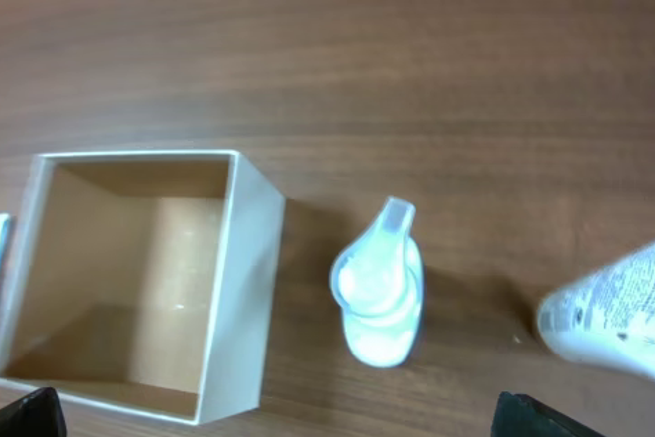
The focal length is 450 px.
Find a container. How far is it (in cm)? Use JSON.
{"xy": [133, 329], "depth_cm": 42.5}
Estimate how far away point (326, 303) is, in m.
0.375
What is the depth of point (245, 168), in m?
0.325
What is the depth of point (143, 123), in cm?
48.1
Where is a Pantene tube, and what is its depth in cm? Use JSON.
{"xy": [640, 320], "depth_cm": 17.0}
